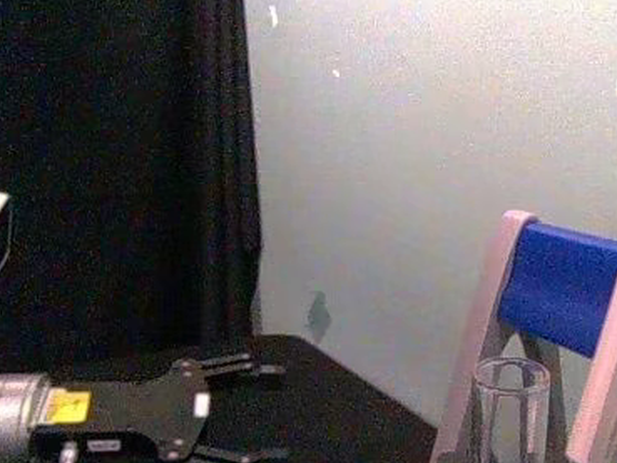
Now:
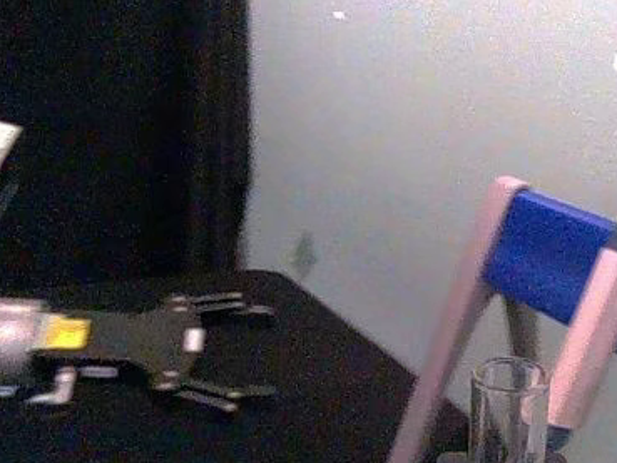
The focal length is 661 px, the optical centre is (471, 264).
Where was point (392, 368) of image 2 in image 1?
[411, 423]
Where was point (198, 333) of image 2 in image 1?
[205, 398]
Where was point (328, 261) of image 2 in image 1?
[342, 320]
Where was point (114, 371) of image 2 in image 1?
[117, 444]
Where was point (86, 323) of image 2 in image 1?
[87, 395]
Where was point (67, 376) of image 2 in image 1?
[69, 453]
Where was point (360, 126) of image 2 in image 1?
[365, 179]
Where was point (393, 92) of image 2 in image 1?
[396, 142]
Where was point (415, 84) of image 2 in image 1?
[417, 131]
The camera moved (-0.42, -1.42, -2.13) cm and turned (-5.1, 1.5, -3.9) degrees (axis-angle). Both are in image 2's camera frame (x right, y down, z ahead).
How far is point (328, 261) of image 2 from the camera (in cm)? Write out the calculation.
Match in image 1: (342, 320)
Lens distortion: small
Without the rotation = (342, 320) rotated by (5.1, -1.5, 3.9) degrees = (323, 252)
Parallax in y = 252 - 261 = -9 px, too small to triangulate
Estimated depth ≈ 88.3 cm
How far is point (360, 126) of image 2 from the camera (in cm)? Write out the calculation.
Match in image 1: (365, 179)
Lens distortion: small
Without the rotation = (365, 179) rotated by (5.1, -1.5, 3.9) degrees = (354, 110)
Parallax in y = 110 - 126 = -16 px
Pixels from centre = 110 - 264 = -154 px
Depth = (focal length · move down - pixels from centre · move ahead) / parallax = (661 · (-1.42) - (-154) · (-2.13)) / (-16) = (-938.62 - 328.02) / (-16) = -1266.64 / (-16) = 79.2 cm
